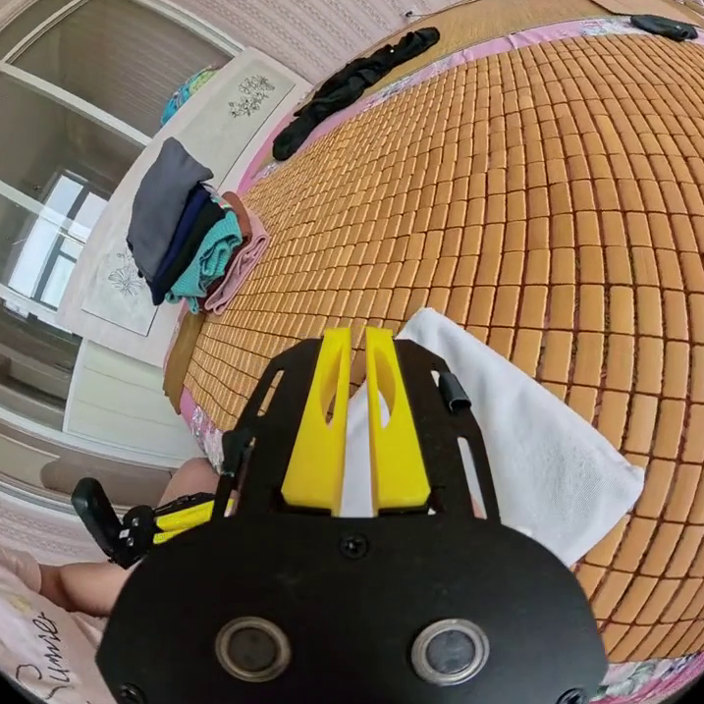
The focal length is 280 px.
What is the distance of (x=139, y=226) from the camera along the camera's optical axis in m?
0.542

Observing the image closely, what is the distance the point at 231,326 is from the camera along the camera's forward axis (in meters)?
0.593

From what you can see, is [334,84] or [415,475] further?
[334,84]

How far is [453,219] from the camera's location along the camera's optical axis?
28.4 cm

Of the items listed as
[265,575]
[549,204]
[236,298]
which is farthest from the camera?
[236,298]

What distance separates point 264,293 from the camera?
1.759ft

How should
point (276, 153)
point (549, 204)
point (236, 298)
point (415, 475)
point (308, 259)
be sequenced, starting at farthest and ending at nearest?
1. point (276, 153)
2. point (236, 298)
3. point (308, 259)
4. point (549, 204)
5. point (415, 475)

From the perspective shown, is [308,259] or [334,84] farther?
[334,84]

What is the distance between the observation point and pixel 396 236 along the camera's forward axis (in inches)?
13.47

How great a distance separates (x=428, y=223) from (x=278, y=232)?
1.371ft

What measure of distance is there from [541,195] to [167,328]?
1345mm

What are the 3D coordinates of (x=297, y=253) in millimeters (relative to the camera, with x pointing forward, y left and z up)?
(501, 104, 186)

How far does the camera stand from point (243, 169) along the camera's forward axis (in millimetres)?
1170

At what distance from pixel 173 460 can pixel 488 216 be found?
1.709m

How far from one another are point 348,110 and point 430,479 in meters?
0.980

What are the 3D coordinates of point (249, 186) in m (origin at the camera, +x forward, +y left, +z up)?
(1.080, 0.473, 0.755)

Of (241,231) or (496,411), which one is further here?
(241,231)

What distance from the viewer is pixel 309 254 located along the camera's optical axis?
1.546 feet

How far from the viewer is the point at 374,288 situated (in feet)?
1.096

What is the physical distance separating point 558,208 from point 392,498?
0.287m

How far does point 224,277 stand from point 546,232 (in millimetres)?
668

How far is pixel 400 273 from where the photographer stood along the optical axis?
1.035 ft

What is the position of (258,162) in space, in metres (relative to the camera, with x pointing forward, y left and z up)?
(1.130, 0.467, 0.933)
